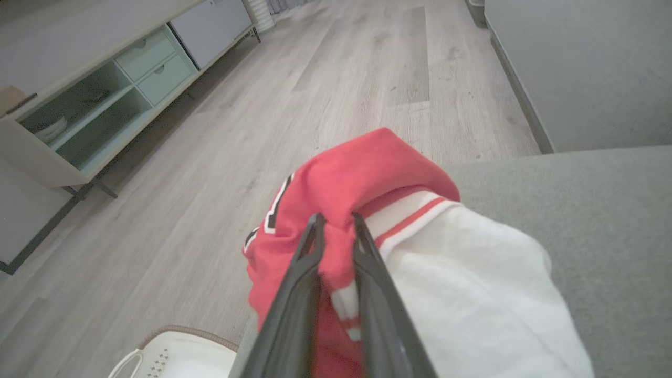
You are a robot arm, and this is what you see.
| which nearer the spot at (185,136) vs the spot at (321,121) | The spot at (321,121) |
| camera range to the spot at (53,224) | 4.2 ft |
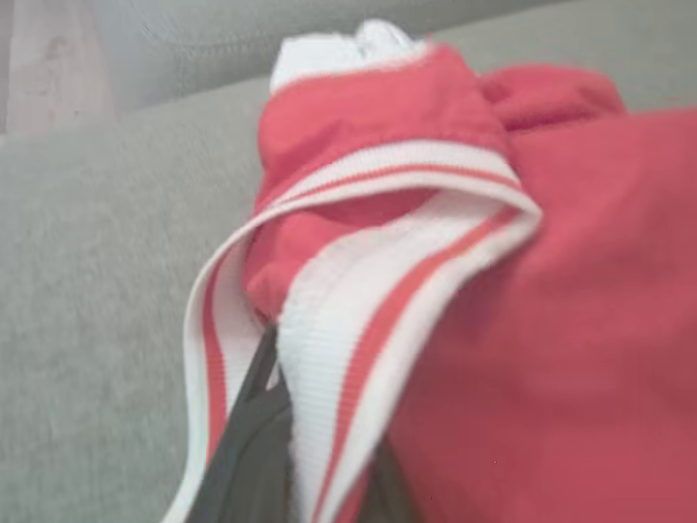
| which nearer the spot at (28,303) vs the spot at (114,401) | The spot at (114,401) |
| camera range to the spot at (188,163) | 0.6 ft |
